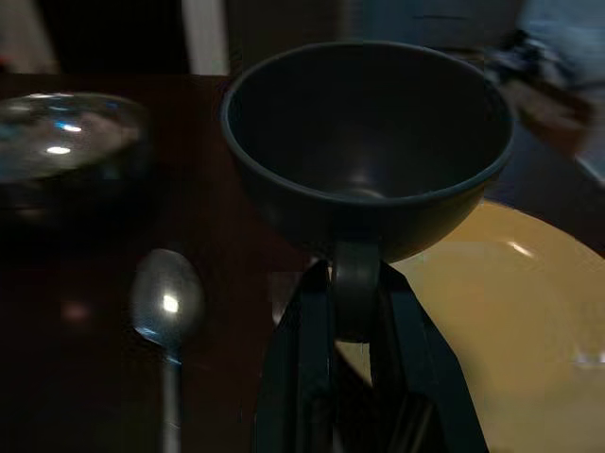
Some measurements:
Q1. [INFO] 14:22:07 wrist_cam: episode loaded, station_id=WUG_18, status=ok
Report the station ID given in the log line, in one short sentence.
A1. The station ID is WUG_18.

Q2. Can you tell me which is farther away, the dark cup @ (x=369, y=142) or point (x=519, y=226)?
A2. Point (x=519, y=226)

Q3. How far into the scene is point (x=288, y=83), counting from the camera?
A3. 14.9 cm

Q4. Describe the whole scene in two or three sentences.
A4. A dark, bowl-shaped cup is held upright by its base at the tips of a gripper, above a dark brown tabletop. A spoon and a shiny metal bowl are on the left, and a large yellow plate is on the right. The room is dim and the background is blurry.

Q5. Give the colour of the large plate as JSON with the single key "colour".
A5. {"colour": "yellow"}

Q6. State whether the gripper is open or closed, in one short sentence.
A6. The gripper is closed around the base of the cup.

